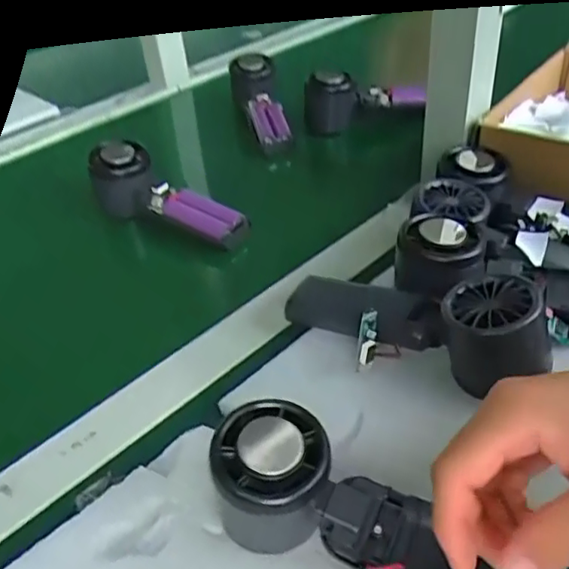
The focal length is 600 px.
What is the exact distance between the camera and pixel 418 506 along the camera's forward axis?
0.935 ft

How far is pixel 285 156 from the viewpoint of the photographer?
649mm

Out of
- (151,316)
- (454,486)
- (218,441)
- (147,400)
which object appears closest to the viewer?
(454,486)

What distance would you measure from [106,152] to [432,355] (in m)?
0.34

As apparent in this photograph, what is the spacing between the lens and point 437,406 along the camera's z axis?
358 mm

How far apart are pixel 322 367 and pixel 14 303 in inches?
14.29

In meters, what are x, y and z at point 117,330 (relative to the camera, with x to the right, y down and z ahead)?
(-0.162, 0.044, 0.583)

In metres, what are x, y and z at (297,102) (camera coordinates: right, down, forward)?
(0.015, -0.202, 0.669)

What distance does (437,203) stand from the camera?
430 mm

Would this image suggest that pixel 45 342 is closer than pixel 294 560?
No

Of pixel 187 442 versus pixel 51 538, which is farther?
pixel 187 442

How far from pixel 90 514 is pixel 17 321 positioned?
13.24 inches

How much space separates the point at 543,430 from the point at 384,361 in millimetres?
151

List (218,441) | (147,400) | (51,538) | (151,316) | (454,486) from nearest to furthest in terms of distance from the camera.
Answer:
(454,486)
(218,441)
(51,538)
(147,400)
(151,316)

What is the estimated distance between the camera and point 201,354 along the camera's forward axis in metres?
0.42

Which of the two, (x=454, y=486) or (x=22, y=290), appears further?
(x=22, y=290)

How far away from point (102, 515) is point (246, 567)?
0.269 feet

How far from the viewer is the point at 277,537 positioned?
295 millimetres

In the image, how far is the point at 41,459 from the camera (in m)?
0.35

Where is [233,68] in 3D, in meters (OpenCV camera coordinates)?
(-0.059, -0.251, 0.701)

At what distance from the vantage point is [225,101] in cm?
75.0

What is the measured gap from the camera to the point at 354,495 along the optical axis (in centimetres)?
28.3

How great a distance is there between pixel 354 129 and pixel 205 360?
1.191 ft
